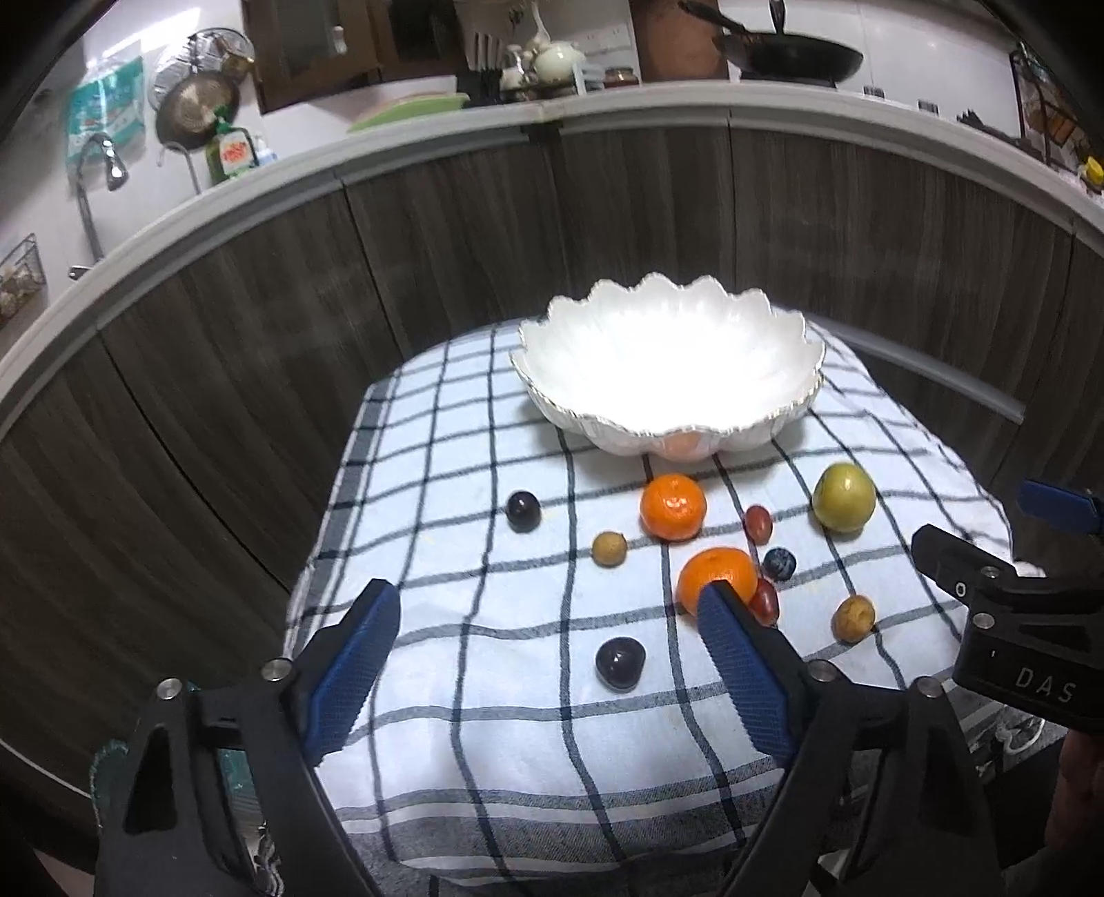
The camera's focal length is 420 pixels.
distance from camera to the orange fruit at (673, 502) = 25.7 centimetres
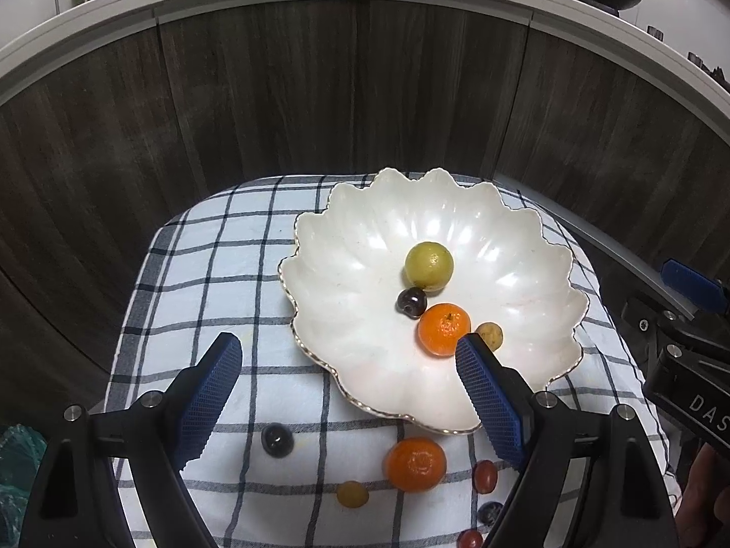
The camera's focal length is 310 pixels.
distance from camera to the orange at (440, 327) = 24.1 centimetres
